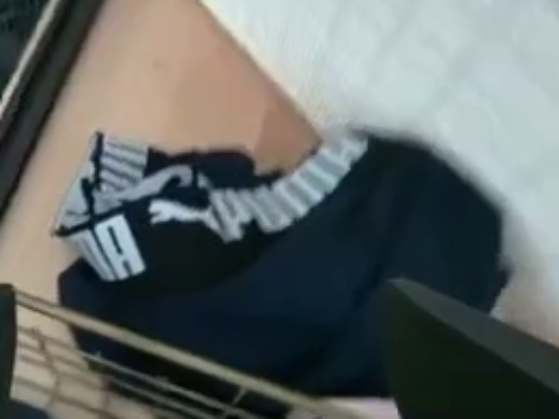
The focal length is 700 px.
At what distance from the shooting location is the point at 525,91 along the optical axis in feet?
0.75

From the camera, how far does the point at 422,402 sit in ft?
0.33

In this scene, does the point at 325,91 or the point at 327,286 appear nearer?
the point at 327,286

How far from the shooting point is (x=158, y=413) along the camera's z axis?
332 millimetres

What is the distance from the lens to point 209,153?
35.1cm

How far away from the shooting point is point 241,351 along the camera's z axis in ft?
0.90

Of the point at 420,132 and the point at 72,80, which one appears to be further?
the point at 72,80

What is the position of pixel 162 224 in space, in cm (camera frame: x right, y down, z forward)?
(-4.6, 0.6, 27.3)

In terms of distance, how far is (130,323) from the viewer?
28.5cm

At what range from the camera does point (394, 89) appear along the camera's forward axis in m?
0.29

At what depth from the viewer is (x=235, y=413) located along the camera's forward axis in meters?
0.32

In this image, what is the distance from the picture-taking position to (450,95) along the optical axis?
0.868 ft

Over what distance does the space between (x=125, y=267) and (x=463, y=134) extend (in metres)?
0.14

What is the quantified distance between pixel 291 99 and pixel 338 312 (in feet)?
0.51

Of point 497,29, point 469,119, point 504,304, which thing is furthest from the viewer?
point 504,304

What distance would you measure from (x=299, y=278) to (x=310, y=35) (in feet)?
0.38

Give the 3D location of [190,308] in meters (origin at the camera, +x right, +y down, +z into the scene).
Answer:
(-0.035, 0.038, 0.272)

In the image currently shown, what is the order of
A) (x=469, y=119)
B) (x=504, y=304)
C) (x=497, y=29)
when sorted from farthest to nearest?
(x=504, y=304) → (x=469, y=119) → (x=497, y=29)

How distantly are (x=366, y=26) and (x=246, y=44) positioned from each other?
12.3 cm

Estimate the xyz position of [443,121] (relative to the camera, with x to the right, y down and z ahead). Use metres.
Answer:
(0.060, -0.034, 0.280)

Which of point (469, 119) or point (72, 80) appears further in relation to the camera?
point (72, 80)

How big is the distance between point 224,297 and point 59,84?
0.18m

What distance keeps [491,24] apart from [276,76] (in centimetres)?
17.7
